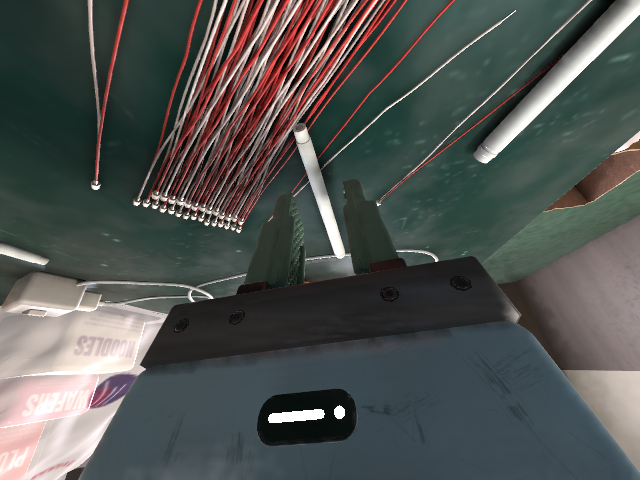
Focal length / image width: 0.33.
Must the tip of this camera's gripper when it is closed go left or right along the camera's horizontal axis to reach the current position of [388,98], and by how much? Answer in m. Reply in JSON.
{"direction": "right", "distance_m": 0.035}

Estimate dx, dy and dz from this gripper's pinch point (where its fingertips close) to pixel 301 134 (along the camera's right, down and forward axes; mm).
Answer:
(-11, -33, -31)

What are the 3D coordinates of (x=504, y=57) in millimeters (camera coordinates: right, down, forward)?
(87, -86, 109)

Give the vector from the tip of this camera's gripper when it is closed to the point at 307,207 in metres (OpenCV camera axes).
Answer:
(-0.012, -0.005, 0.041)

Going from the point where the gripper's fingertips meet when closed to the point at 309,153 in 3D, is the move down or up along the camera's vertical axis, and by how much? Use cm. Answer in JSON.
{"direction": "up", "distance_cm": 2.7}

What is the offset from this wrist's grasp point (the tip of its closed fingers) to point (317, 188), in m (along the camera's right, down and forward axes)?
(-0.003, -0.013, 0.006)

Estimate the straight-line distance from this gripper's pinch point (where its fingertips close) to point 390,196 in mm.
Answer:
71

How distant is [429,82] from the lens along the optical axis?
0.378 feet

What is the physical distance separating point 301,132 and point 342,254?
0.155 meters

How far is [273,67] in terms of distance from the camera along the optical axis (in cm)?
10.3

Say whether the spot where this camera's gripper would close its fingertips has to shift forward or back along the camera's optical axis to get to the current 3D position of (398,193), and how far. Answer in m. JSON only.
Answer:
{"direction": "forward", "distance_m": 0.037}

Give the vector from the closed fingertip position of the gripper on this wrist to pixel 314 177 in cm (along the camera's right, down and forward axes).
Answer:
(-0.5, -1.8, -0.4)

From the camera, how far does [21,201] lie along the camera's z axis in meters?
0.157

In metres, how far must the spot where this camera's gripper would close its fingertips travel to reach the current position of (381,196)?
0.064

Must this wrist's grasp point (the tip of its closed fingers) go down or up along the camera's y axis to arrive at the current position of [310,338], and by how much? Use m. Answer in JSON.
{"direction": "down", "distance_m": 0.047}

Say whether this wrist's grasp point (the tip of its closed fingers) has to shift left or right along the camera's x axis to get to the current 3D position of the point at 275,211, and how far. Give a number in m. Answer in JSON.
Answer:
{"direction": "left", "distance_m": 0.027}

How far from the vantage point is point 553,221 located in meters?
1.872

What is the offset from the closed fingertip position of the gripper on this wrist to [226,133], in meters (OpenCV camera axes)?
(-0.051, -0.035, -0.028)
